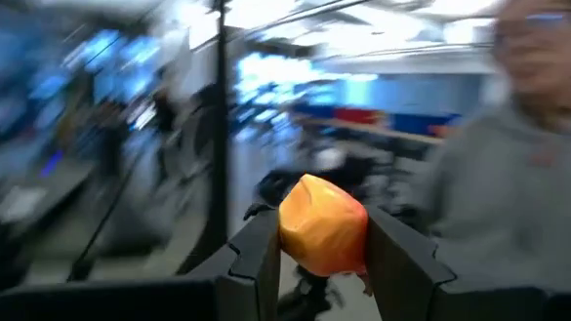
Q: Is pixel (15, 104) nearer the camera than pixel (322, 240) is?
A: Nope.
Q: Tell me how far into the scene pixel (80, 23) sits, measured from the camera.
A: 10 feet.
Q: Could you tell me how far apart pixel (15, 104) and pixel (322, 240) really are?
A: 11 feet.
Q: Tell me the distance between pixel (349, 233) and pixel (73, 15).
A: 13 feet.
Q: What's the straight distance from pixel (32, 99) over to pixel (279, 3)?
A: 10 feet.
